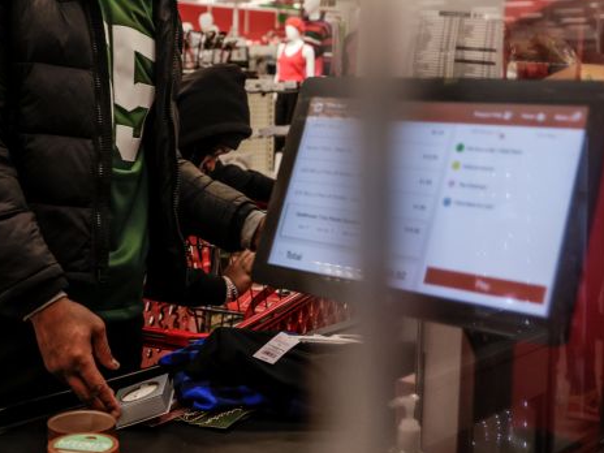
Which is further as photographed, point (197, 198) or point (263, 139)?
point (263, 139)

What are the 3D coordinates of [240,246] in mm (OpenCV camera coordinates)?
(-119, 37, 1931)

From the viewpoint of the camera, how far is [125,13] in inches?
69.7

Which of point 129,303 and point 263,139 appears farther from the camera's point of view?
point 263,139

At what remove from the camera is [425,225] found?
69cm

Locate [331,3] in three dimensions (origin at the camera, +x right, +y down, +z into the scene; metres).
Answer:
(0.02, -0.13, 0.58)

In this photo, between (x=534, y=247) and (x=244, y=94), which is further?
(x=244, y=94)

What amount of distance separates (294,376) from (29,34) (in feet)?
2.38

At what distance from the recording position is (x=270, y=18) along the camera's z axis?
2682 cm

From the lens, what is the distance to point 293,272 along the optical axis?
85cm

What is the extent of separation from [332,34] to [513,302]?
0.22m

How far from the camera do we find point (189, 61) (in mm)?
5883

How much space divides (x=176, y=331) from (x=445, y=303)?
1202 mm

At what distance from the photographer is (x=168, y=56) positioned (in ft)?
6.03

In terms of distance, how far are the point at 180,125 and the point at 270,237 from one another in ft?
5.15

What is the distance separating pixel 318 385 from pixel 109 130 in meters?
0.71

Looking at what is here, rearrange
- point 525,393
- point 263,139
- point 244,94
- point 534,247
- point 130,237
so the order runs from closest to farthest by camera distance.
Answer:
point 534,247
point 525,393
point 130,237
point 244,94
point 263,139

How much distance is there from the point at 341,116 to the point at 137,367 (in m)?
1.19

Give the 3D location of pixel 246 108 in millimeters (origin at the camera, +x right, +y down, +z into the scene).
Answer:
(-137, -293, 2474)

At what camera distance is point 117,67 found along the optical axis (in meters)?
1.75

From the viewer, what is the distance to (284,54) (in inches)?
287

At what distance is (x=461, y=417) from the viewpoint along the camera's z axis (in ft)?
2.90

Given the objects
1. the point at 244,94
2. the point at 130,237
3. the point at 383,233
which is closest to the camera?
the point at 383,233
